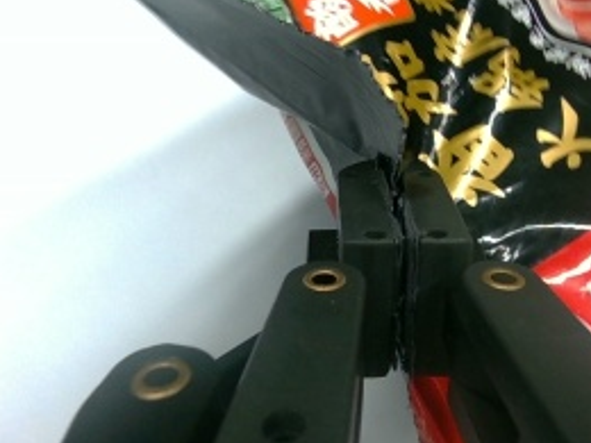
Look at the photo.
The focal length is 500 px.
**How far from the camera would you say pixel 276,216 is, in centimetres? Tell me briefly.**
It's 16.6 cm away.

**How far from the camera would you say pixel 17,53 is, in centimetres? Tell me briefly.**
It's 20.9 cm away.

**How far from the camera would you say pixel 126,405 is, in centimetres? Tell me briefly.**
It's 5.8 cm away.

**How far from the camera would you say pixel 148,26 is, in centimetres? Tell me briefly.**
It's 21.3 cm away.

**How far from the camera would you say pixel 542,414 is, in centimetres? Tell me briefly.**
It's 5.0 cm away.

